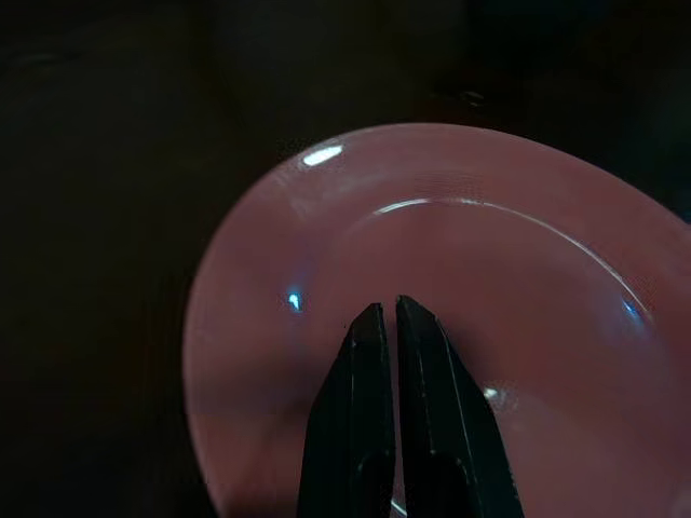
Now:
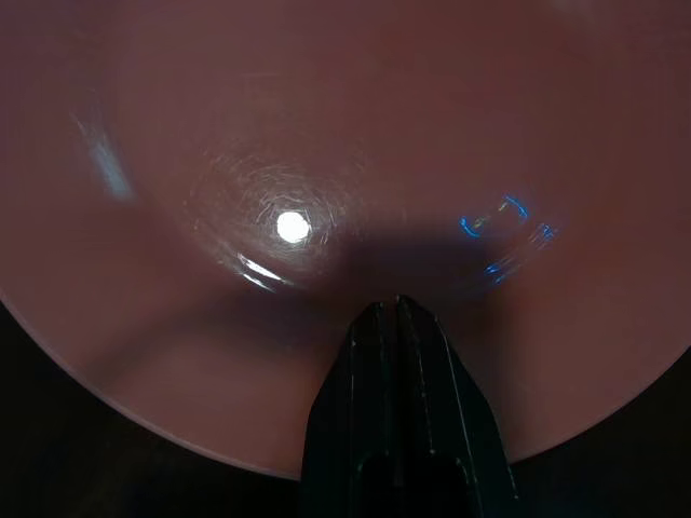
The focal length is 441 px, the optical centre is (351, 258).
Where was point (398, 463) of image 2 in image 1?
on the gripper
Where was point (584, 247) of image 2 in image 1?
out of view
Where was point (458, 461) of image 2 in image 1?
on the gripper
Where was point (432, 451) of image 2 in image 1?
on the gripper
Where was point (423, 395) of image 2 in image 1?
on the gripper
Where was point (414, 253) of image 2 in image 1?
out of view
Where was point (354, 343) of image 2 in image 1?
on the gripper
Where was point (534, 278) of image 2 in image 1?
out of view
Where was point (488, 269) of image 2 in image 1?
out of view
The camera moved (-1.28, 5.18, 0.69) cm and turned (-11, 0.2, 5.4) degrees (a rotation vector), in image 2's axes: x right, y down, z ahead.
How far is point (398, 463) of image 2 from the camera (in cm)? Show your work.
In image 1: it moves with the camera, so can't triangulate
Depth ≈ 7.3 cm
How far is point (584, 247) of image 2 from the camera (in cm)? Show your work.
In image 1: out of view, so can't triangulate
Depth ≈ 11.1 cm
